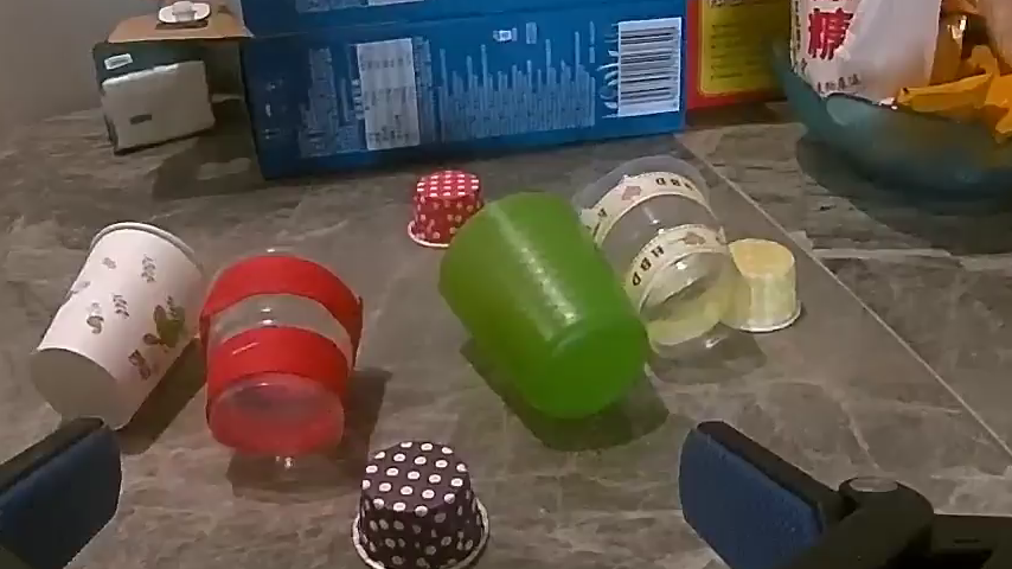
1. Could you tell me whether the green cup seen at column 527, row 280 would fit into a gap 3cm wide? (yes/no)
no
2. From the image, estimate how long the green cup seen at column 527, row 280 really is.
10.2cm
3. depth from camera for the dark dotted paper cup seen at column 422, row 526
29.1cm
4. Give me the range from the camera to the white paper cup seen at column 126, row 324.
37.3cm
